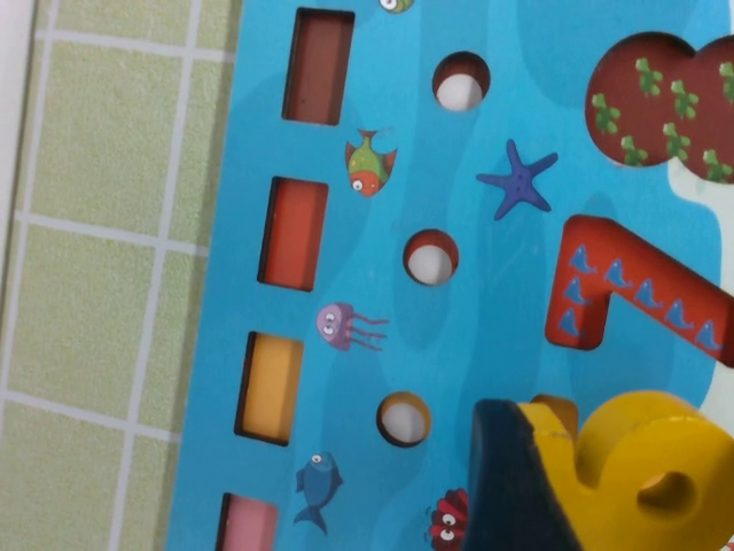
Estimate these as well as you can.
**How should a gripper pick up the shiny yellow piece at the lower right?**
Gently, with a steady grip on its sides.

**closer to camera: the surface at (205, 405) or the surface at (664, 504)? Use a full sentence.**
The surface at (205, 405) and the surface at (664, 504) differ in depth, and the closer of them is the surface at (664, 504).

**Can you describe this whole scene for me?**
A blue board decorated with cartoon sea creatures lies over a pale green tiled surface. It has rectangular, round and irregular cutouts, some with coloured bottoms. A shiny yellow piece and a dark, blurry shape are close to the camera at the lower right.

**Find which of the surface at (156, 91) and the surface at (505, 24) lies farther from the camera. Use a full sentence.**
When the surface at (156, 91) and the surface at (505, 24) are compared by camera distance, the farther is the surface at (156, 91).

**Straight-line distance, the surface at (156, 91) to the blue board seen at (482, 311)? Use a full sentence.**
The blue board seen at (482, 311) lies at a distance from the surface at (156, 91) of about 9.6cm.

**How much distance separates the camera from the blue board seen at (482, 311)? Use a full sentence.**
The camera is separated from the blue board seen at (482, 311) by 14.7cm.

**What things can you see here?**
A blue sea-themed board with cutouts, a shiny yellow piece, a dark blurry shape and a pale green tiled surface.

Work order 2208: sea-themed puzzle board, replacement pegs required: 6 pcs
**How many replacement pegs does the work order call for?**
6 pcs

